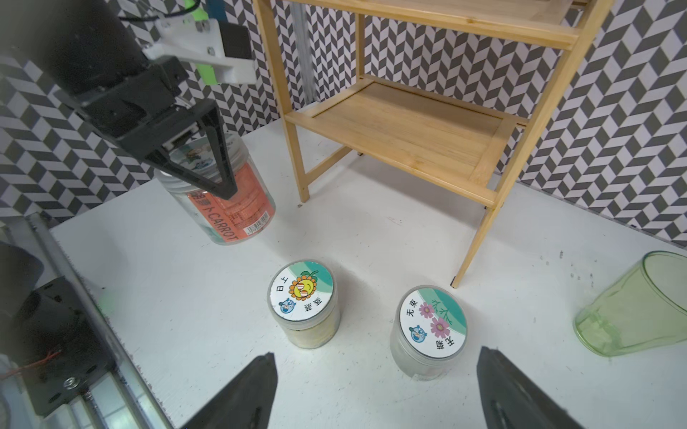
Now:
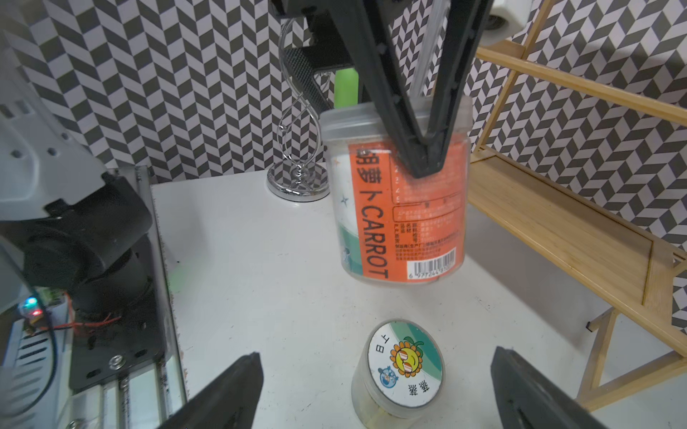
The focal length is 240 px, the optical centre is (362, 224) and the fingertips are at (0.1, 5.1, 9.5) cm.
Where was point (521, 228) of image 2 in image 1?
[378, 148]
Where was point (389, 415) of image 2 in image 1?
[297, 331]
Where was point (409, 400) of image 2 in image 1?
[305, 315]
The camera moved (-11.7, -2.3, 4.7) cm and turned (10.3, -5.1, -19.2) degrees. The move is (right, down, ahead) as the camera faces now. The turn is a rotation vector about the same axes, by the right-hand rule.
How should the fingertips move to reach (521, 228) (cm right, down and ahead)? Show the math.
Same point in image 1: (378, 148)
Lens distortion: small
Without the rotation = (378, 148) rotated by (-10.3, 5.1, 19.2) degrees = (415, 205)
Disparity in x = 415 - 521 = -106 px
Pixels from centre = 415 - 362 = 53 px
Depth = (focal length * move right - pixels from centre * move ahead) / disparity = (240 * (-11.7) - 53 * 4.7) / (-106) = (-2808 - 249.1) / (-106) = -3057.1 / (-106) = 28.8 cm
Right of the camera: about 19.0 cm
Down from the camera: about 0.3 cm
From the fingertips = (right, down, depth) - fingertips = (19.0, 0.3, 28.8) - (0.1, 5.1, 9.5) = (18.9, -4.8, 19.3) cm
Is that point where the fingertips would close? no
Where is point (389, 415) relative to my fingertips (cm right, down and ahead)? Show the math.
Same point in image 1: (297, 331)
Lens distortion: small
Without the rotation = (297, 331) rotated by (-10.3, 5.1, 19.2) degrees = (273, 356)
Disparity in x = 273 - 389 = -116 px
Pixels from centre = 273 - 362 = -89 px
Depth = (focal length * move right - pixels from centre * move ahead) / disparity = (240 * (-11.7) - (-89) * 4.7) / (-116) = (-2808 - (-418.3)) / (-116) = -2389.7 / (-116) = 20.6 cm
Right of the camera: about 2.3 cm
Down from the camera: about 15.3 cm
From the fingertips = (right, down, depth) - fingertips = (2.3, 15.3, 20.6) - (0.1, 5.1, 9.5) = (2.2, 10.2, 11.1) cm
Is that point where the fingertips would close? no
